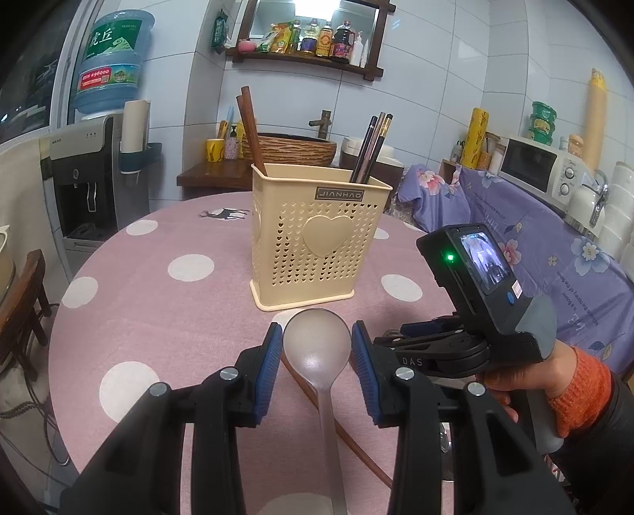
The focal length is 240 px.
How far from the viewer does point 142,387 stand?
15.7 centimetres

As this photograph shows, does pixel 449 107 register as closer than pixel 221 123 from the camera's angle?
No

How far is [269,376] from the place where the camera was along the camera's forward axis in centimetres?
8.6

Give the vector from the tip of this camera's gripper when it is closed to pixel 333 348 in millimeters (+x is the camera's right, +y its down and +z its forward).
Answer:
(9, 12, 3)

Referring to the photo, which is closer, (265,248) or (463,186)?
(265,248)

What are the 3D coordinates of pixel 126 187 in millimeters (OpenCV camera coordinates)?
(-655, -269, 611)

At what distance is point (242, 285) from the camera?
0.308m

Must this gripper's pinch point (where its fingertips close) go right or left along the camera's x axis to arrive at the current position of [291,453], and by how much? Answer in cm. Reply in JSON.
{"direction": "left", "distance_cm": 2.0}

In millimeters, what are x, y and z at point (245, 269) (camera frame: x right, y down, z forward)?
(-102, 6, 337)

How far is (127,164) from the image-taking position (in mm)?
525

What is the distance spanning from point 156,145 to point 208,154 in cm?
33.5

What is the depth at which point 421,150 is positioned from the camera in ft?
3.923

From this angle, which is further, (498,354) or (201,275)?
(201,275)

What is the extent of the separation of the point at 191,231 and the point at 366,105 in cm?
110.9

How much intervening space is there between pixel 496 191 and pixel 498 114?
589mm

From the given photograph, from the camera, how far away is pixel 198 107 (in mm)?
741

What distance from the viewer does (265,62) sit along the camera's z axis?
2.842ft

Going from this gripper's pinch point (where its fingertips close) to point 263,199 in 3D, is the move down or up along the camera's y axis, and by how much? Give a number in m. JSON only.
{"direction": "up", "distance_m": 0.093}

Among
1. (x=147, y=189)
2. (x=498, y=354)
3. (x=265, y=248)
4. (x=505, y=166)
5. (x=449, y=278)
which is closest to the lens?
(x=498, y=354)

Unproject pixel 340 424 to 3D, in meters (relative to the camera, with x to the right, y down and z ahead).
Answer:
(0.020, 0.136, 0.176)

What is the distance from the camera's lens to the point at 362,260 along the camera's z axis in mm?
297

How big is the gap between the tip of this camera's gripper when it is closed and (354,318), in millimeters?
170

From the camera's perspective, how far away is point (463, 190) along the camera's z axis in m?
1.049

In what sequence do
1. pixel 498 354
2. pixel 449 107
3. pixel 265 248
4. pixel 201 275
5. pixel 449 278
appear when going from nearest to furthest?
pixel 498 354 → pixel 449 278 → pixel 265 248 → pixel 201 275 → pixel 449 107

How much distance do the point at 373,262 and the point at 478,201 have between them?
2.960 feet

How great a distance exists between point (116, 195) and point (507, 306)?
0.928 metres

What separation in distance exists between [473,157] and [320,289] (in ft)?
4.085
